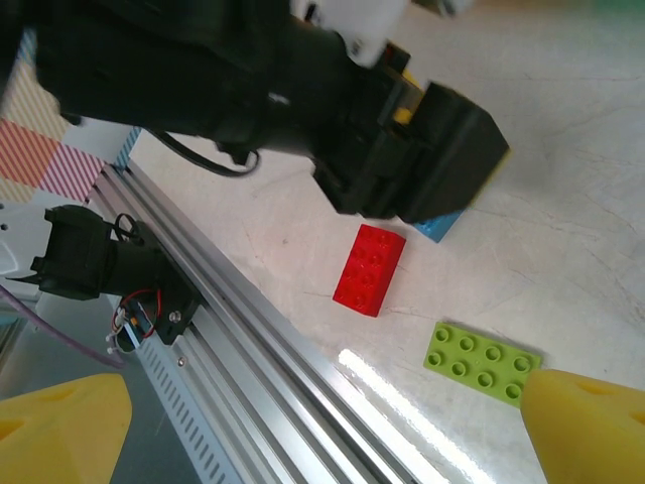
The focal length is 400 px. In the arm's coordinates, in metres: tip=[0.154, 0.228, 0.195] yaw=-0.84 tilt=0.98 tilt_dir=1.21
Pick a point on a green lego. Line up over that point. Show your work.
Green lego: at (483, 359)
Where the gripper would land: (497, 393)
Offset right in the picture ≈ -0.005 m
Offset up in the picture ≈ 0.020 m
Picture right, in the arm's axes = (cos(yaw), sin(yaw)) = (cos(-0.84), sin(-0.84)) = (0.667, -0.745)
Picture up, in the arm's axes = (-sin(yaw), cos(yaw)) = (0.745, 0.667)
Move = offset right × picture right + offset up × picture up = -0.005 × (0.667, -0.745) + 0.020 × (0.745, 0.667) = (0.012, 0.017) m
New position = tip + move = (0.154, 0.228) + (0.012, 0.017) = (0.166, 0.245) m
Length of the move = √(0.012² + 0.017²) = 0.021 m
Lined up to begin with (within 0.02 m)? 0.021 ≥ 0.02, so no
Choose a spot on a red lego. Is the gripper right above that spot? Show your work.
Red lego: at (370, 268)
Where the gripper would land: (497, 393)
Offset right in the picture ≈ -0.073 m
Offset up in the picture ≈ 0.087 m
Picture right, in the arm's axes = (cos(yaw), sin(yaw)) = (cos(-0.84), sin(-0.84)) = (0.667, -0.745)
Picture up, in the arm's axes = (-sin(yaw), cos(yaw)) = (0.745, 0.667)
Move = offset right × picture right + offset up × picture up = -0.073 × (0.667, -0.745) + 0.087 × (0.745, 0.667) = (0.016, 0.112) m
New position = tip + move = (0.154, 0.228) + (0.016, 0.112) = (0.170, 0.340) m
Length of the move = √(0.016² + 0.112²) = 0.113 m
Lined up (within 0.02 m)? 0.113 ≥ 0.02, so no
